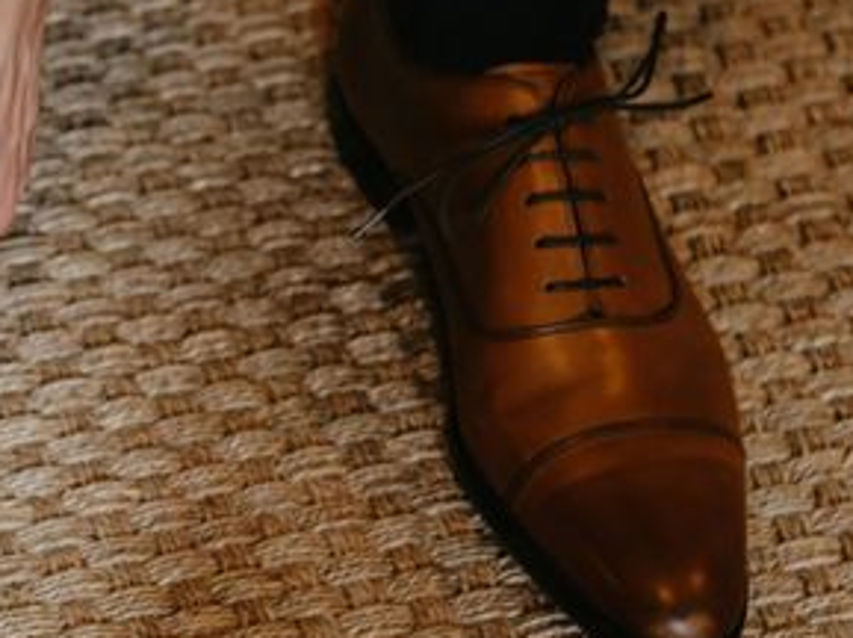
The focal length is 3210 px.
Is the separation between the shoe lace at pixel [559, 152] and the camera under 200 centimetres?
yep
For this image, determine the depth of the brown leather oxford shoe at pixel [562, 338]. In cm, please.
110.6 centimetres
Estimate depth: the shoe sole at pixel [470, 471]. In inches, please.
44.0 inches
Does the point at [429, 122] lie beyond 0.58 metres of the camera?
yep
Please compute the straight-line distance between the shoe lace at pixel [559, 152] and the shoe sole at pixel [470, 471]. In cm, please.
11.6 centimetres
